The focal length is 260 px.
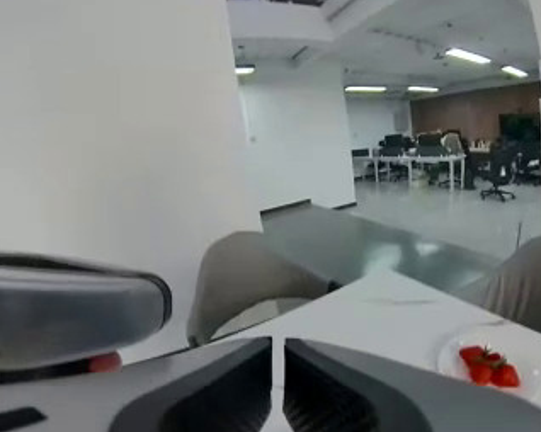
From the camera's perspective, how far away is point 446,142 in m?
4.652

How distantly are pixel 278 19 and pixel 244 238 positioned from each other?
9.689 ft

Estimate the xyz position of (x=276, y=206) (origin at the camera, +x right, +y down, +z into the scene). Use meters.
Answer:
(0.097, -0.156, 4.247)

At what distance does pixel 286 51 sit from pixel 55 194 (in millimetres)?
3834

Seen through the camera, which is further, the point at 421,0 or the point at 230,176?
the point at 421,0

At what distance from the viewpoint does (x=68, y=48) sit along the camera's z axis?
2.482 ft

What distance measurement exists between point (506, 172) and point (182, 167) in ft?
17.960

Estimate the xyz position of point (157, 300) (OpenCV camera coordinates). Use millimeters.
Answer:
(-45, 34, 96)

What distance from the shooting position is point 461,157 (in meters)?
4.497

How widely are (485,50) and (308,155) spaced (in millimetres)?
3721

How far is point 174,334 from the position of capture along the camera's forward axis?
1.157m

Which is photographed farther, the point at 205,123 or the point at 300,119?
the point at 300,119

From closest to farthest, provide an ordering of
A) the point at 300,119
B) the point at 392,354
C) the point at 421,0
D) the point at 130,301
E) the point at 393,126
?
the point at 130,301 < the point at 392,354 < the point at 421,0 < the point at 300,119 < the point at 393,126

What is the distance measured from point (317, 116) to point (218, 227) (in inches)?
140.23

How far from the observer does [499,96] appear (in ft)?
13.307

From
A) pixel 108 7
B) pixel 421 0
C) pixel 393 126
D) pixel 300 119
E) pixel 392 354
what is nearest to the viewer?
pixel 392 354

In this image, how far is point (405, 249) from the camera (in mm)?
2276

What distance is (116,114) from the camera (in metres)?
0.912

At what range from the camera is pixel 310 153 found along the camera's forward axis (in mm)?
4224

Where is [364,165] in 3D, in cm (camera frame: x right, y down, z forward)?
(225.0, -120.8, 582.6)

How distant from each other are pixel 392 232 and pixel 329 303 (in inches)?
100.34

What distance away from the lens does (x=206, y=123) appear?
1126 mm
